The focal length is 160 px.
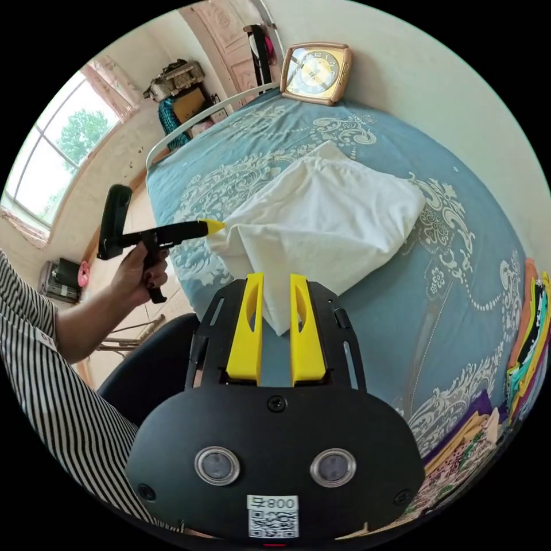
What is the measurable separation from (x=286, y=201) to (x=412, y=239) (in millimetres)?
273

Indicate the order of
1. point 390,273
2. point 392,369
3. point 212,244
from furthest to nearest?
1. point 212,244
2. point 390,273
3. point 392,369

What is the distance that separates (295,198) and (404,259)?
247mm

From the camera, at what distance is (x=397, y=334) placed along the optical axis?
216 mm

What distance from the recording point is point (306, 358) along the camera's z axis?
0.213 feet

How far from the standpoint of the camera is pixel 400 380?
0.193 metres

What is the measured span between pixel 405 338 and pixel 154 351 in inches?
18.43

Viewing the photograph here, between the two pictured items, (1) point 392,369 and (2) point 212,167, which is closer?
(1) point 392,369

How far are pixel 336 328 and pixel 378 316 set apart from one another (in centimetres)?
21.0

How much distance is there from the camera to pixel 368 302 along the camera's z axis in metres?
0.242

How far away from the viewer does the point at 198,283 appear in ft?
1.021

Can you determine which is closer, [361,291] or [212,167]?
[361,291]

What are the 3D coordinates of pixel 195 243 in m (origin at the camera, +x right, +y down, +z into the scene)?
(-0.194, -0.085, 0.346)

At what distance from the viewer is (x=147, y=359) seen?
0.234 meters

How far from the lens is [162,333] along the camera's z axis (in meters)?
0.272

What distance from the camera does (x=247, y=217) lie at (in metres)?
0.304

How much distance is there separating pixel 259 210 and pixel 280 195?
5.8 cm

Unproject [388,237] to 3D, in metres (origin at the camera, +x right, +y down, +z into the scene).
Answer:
(0.201, -0.076, 0.243)

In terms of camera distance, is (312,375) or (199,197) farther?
(199,197)

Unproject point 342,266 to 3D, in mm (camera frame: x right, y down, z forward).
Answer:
(106, -21, 246)

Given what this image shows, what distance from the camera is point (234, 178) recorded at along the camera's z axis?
1.290 feet

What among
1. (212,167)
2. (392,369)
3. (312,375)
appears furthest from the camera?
(212,167)

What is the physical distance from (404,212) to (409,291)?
0.495ft
